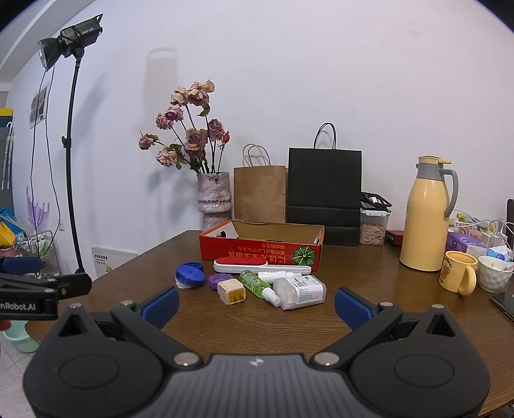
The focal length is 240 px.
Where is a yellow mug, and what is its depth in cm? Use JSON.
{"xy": [458, 272], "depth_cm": 40.2}
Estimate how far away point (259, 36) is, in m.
0.771
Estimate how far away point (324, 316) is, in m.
0.393
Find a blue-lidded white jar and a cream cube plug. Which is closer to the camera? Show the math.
Blue-lidded white jar: at (190, 279), depth ≈ 47.8 cm
Cream cube plug: at (231, 291), depth ≈ 43.1 cm
Comparison: 43.1 < 47.8
Closer to the camera: cream cube plug
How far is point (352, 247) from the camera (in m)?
0.761
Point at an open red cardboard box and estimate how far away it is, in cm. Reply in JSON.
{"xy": [260, 252], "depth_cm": 61.1}
